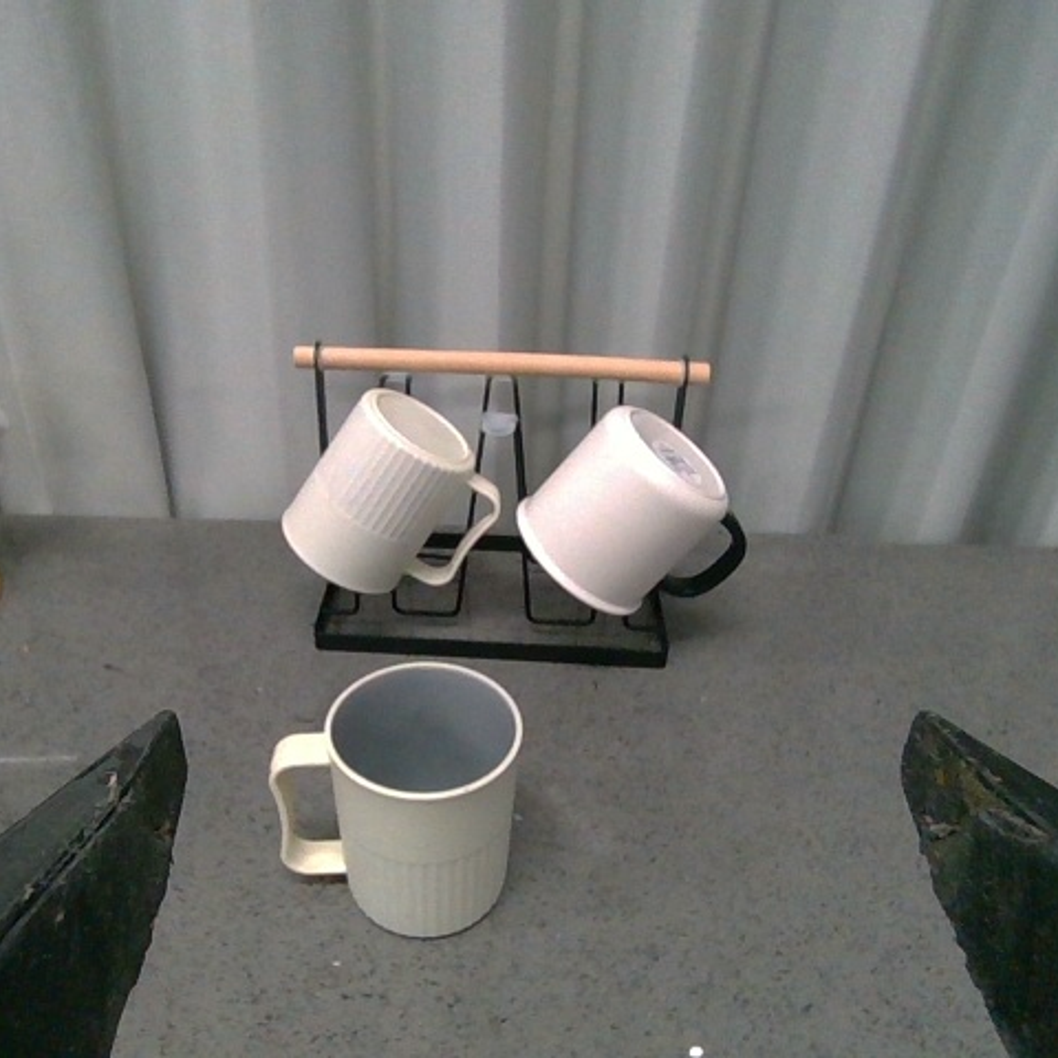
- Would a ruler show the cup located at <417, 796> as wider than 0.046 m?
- yes
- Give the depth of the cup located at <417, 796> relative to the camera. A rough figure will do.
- around 0.34 m
